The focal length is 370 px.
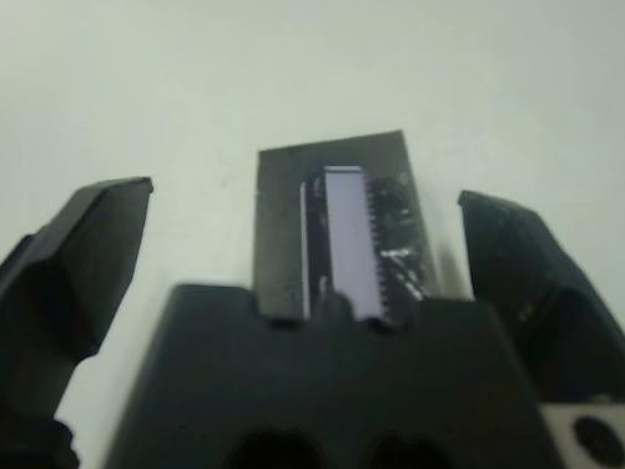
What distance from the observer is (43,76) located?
22.2 cm

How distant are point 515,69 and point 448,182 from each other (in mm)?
70

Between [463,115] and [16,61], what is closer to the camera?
[463,115]

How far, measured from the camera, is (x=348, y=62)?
0.184m

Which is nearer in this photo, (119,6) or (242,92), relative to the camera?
(242,92)

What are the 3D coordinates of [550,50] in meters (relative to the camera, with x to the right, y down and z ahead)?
(0.109, -0.084, 0.167)

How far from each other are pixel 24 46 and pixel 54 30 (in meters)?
0.023

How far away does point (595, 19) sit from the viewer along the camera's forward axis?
172mm

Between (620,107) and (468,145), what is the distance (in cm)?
6.2

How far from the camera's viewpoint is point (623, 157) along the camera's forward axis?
13.8cm

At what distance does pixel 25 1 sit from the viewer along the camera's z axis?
0.888 ft

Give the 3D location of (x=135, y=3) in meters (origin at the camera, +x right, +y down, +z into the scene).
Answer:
(-0.120, -0.157, 0.242)

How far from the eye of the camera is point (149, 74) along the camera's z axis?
0.206 metres

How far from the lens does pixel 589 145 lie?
142mm

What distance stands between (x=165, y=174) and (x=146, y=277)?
0.051 meters

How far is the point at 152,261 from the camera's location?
15.1 cm
